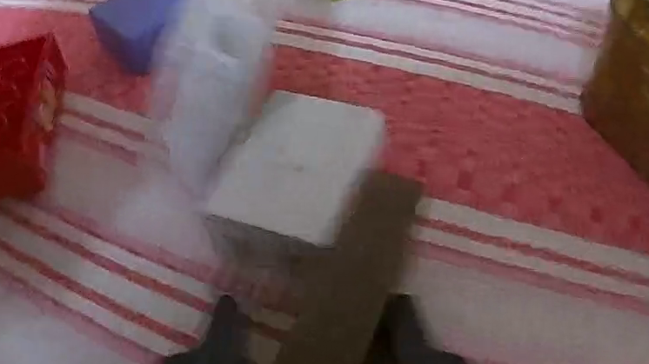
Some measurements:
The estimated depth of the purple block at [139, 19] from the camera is 20 centimeters.
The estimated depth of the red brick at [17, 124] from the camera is 16 centimeters.
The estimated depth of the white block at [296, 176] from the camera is 13 centimeters.
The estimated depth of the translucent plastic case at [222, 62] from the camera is 13 centimeters.
